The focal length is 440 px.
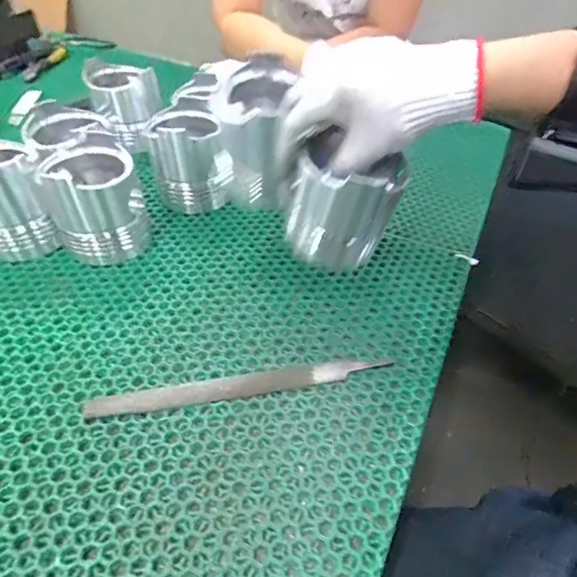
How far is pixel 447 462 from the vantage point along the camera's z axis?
3.813ft

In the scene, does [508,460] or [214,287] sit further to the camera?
[508,460]

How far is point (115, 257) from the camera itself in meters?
0.465

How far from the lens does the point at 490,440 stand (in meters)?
1.123

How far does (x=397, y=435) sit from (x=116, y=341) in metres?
0.245

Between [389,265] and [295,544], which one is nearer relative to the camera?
[295,544]

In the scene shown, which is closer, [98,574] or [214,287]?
[98,574]

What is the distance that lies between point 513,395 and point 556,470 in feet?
0.734

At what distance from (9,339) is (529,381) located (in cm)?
109.0

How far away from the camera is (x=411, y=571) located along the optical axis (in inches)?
15.83

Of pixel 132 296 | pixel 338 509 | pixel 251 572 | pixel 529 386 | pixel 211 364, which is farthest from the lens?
pixel 529 386

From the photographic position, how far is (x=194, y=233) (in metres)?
0.496

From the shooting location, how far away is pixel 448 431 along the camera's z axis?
116.0 cm

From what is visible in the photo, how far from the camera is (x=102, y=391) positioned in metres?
0.345

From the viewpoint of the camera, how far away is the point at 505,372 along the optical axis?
3.499 ft

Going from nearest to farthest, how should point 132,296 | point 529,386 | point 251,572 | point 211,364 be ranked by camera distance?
1. point 251,572
2. point 211,364
3. point 132,296
4. point 529,386

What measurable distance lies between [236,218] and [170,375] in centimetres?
21.5

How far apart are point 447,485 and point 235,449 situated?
1069 mm

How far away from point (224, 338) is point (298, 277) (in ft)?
0.336

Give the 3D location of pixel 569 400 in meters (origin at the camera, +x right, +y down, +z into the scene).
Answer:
(0.693, 0.279, 1.017)

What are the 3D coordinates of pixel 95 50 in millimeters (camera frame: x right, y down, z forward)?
(-352, -432, 872)

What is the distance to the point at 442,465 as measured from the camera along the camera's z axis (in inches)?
45.89

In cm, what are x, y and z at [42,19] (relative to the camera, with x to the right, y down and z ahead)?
(-109.9, -120.1, 216.9)
